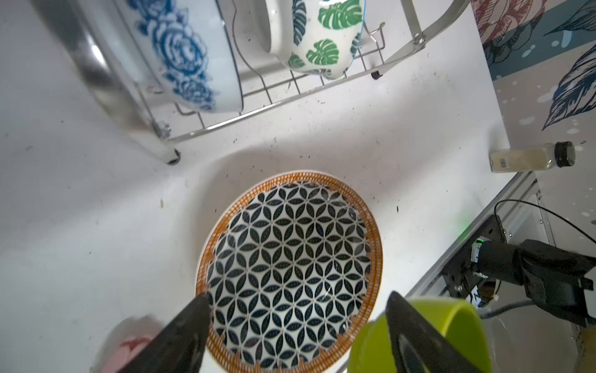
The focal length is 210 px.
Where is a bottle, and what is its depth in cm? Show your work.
Position in the image: (532, 158)
Endpoints: (531, 148), (534, 171)
Size in pixels = sqrt((534 - 531)^2 + (171 - 148)^2) = 23 px
Actual size: about 4.2 cm
Distance = focal length * actual size / size in pixels = 210 * 4.2 / 23 = 38.3 cm
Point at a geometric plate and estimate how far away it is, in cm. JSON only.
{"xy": [287, 258], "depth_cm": 23.8}
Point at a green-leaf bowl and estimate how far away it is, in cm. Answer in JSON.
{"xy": [322, 36], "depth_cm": 14.6}
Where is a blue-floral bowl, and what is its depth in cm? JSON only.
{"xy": [180, 54], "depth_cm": 10.4}
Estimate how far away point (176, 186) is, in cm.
21.5
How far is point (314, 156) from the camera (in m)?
0.281
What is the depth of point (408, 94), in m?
0.360
